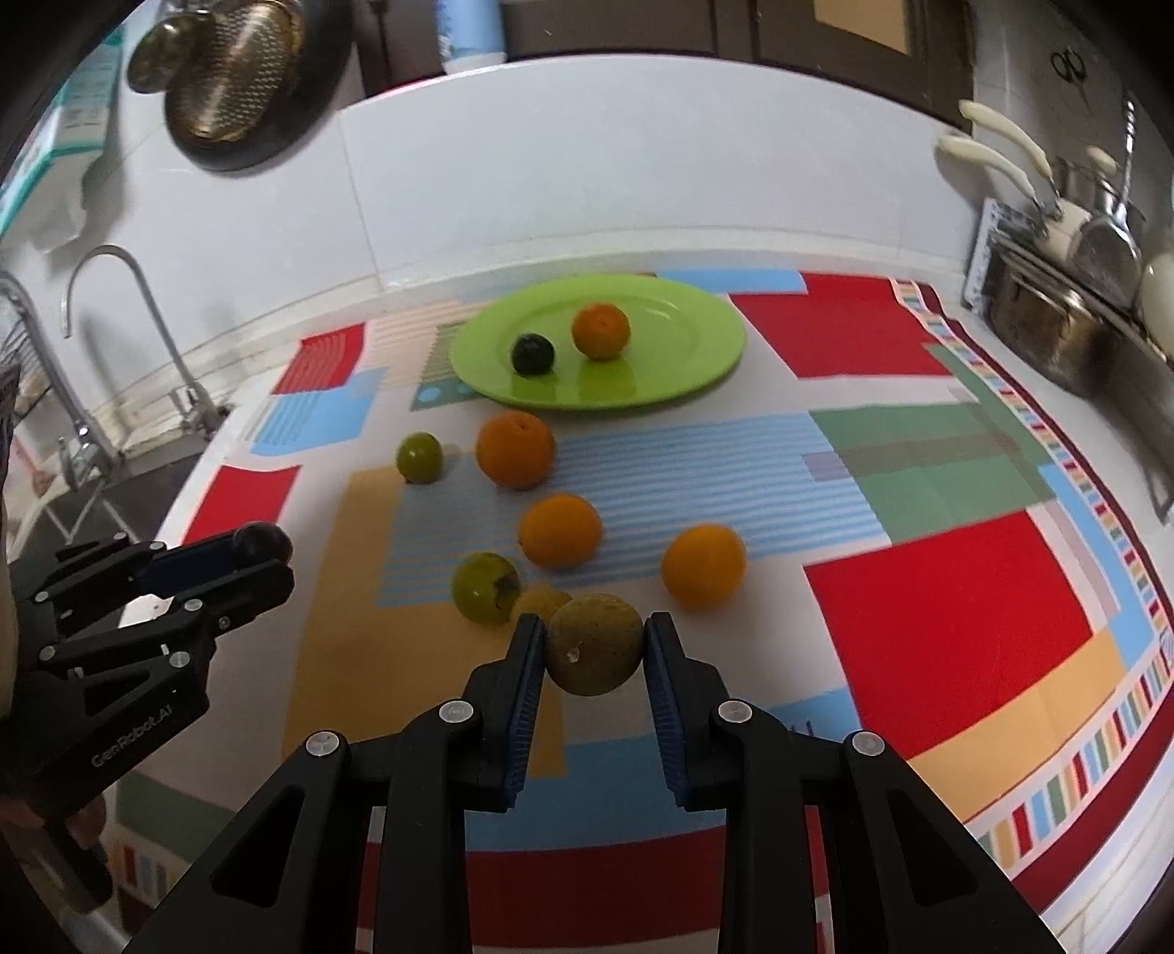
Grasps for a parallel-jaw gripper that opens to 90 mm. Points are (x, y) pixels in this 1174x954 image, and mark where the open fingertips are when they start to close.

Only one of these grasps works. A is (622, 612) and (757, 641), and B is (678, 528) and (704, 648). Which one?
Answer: B

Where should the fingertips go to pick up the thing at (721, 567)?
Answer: [[636, 569], [763, 594]]

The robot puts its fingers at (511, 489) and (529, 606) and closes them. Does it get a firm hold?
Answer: No

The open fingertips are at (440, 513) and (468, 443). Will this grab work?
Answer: No

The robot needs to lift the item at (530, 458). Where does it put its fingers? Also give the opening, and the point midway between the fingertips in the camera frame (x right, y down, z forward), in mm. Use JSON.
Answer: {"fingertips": [[469, 468], [564, 442]], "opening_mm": 53, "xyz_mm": [-41, -27, 239]}

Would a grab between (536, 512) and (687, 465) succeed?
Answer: No

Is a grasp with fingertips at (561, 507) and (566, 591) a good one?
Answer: Yes

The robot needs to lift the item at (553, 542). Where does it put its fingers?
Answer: [[475, 570], [645, 518]]

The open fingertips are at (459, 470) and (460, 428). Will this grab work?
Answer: No

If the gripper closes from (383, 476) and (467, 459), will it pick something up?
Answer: Yes

